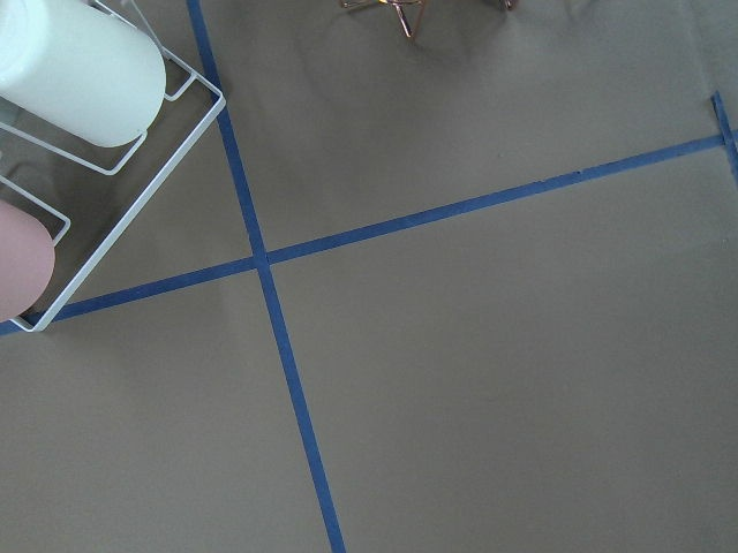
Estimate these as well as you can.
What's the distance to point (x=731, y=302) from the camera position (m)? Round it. 0.44 metres
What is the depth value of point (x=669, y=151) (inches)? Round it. 18 inches
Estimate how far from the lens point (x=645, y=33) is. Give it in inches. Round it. 18 inches
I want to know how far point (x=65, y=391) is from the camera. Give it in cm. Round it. 40 centimetres
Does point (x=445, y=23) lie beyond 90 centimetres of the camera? no
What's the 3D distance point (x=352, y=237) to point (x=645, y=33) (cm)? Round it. 30 centimetres
